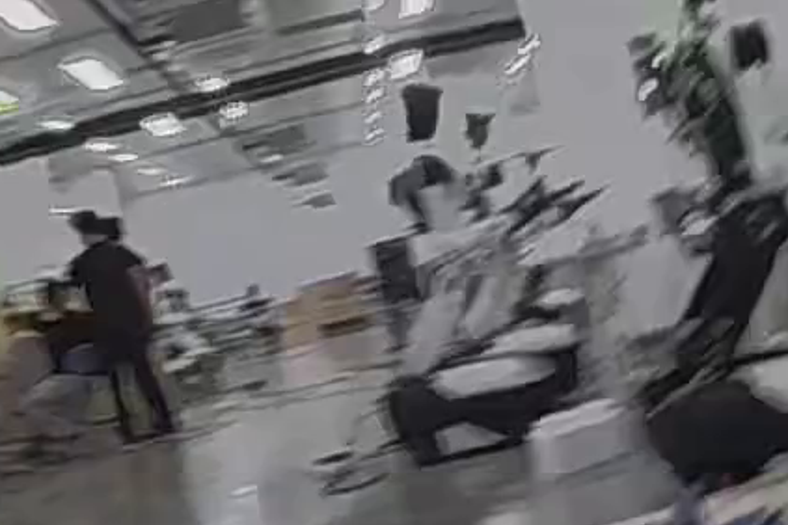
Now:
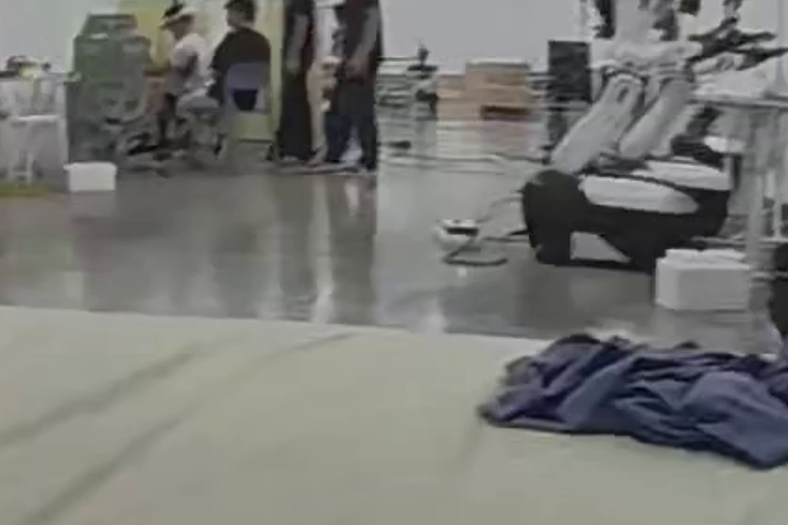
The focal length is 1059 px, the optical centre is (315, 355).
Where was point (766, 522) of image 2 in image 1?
out of view
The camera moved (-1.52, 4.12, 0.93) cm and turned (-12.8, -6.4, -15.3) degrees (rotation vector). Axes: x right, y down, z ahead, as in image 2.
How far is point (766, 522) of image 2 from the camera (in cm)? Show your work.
In image 1: out of view, so can't triangulate
Depth ~ 69.7 cm
